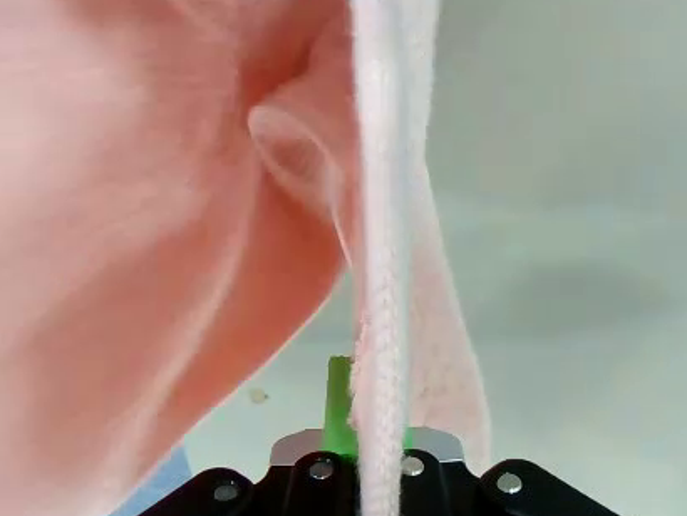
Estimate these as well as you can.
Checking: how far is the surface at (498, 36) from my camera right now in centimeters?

40.8 centimeters

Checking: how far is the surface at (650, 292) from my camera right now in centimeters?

44.0 centimeters

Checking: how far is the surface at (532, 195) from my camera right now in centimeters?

44.0 centimeters

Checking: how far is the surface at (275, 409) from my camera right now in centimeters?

56.0 centimeters

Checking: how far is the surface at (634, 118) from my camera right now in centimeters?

40.2 centimeters

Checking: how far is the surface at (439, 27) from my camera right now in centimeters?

41.5 centimeters

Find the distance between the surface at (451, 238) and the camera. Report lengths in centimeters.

46.6 centimeters

